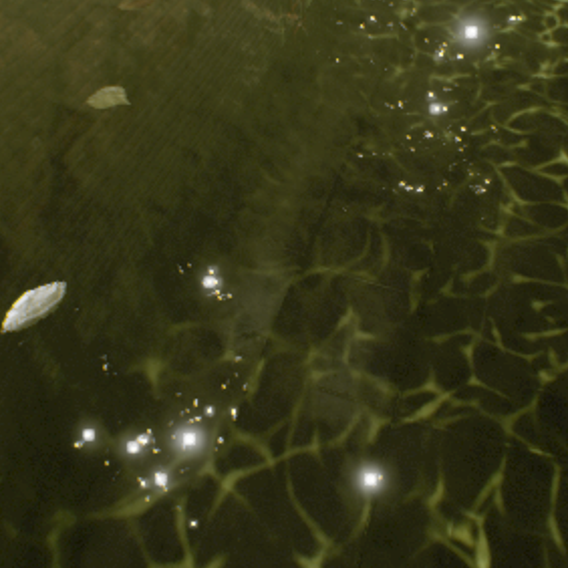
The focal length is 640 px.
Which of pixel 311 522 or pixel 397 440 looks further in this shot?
pixel 397 440

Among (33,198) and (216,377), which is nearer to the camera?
(33,198)

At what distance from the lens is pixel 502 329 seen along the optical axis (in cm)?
625

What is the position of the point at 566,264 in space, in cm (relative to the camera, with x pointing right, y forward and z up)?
(304, 673, 22)

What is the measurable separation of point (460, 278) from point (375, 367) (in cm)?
142

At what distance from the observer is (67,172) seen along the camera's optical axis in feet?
15.1

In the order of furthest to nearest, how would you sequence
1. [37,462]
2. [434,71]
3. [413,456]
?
[434,71]
[413,456]
[37,462]

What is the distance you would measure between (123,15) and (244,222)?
243 centimetres

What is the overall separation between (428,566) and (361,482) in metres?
0.75

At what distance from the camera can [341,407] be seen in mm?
5671

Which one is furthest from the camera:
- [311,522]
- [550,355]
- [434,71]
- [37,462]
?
[434,71]

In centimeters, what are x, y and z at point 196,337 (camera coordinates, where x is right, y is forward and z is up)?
(-75, 581, -43)

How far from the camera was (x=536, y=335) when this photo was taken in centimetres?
623

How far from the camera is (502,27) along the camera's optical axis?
373 inches

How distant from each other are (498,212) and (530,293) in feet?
3.61

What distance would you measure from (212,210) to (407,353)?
7.81 feet

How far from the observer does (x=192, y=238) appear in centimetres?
627

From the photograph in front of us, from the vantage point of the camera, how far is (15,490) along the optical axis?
4.69 m

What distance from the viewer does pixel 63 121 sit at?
4.42 metres

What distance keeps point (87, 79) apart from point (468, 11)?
7300mm

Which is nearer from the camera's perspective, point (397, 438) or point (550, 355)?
point (397, 438)

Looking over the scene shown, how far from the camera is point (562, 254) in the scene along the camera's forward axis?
6.81 metres

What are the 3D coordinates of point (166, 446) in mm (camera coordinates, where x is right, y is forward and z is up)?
(-898, 5291, -1225)
